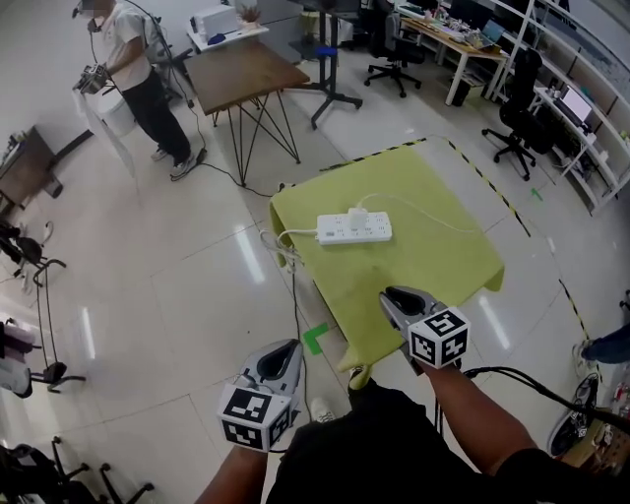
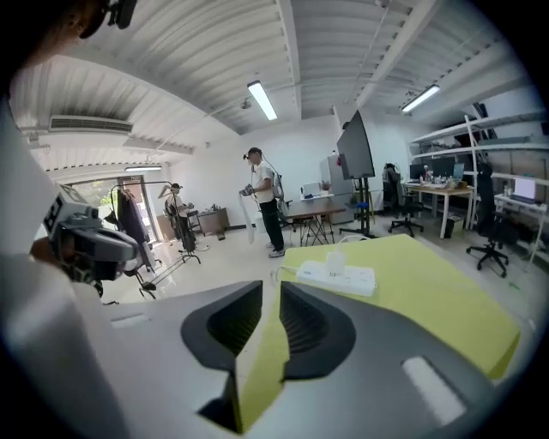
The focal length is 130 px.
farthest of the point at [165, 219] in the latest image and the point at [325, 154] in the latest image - the point at [165, 219] in the latest image
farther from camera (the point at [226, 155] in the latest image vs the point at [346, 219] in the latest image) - the point at [226, 155] in the latest image
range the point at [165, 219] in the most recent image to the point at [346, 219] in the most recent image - 558 centimetres
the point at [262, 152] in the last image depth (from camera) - 319 centimetres
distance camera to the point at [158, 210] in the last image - 374 centimetres
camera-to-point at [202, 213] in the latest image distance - 361 centimetres
